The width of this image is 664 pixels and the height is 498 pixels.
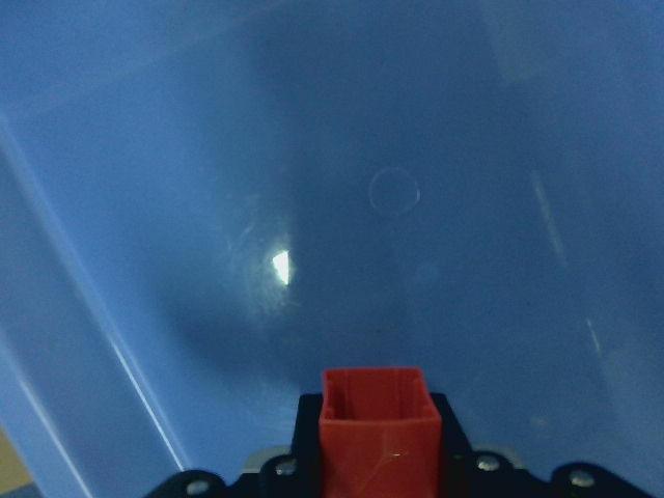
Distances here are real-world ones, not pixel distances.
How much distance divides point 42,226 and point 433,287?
13.5 cm

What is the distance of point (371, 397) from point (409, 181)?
7.2 centimetres

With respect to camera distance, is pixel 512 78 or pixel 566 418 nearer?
pixel 512 78

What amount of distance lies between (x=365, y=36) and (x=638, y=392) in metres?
0.17

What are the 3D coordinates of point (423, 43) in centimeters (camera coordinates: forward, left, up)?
(15.5, -2.7, 6.6)

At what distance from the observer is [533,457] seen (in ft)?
0.62

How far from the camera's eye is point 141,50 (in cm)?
15.3

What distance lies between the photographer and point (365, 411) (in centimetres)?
15.1

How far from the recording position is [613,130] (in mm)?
163

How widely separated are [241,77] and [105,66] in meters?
0.04

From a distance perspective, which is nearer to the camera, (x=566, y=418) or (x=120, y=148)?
(x=120, y=148)

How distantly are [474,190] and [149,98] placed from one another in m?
0.11

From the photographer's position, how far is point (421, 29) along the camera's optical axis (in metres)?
0.15

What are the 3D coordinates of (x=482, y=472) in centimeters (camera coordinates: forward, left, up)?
(10.7, -3.1, -5.0)

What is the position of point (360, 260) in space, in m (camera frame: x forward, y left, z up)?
(0.170, -0.007, -0.005)

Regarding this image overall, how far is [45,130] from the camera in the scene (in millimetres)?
158

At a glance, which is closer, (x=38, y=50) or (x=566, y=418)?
(x=38, y=50)

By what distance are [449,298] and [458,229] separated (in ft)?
0.08

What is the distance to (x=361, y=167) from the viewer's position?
16.3 centimetres

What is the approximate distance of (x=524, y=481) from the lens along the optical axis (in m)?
0.10

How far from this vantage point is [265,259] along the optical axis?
169 millimetres
